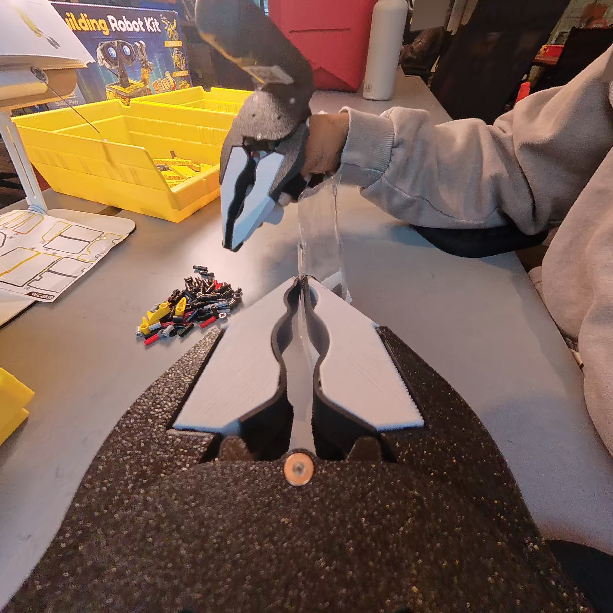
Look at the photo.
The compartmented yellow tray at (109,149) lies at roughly 319 millimeters from the camera.
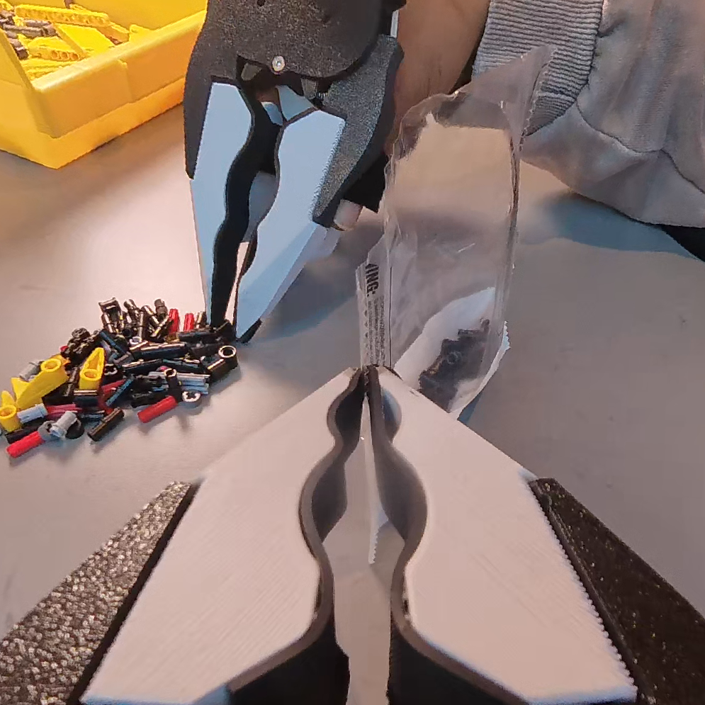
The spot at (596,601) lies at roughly 70 millimeters from the camera.
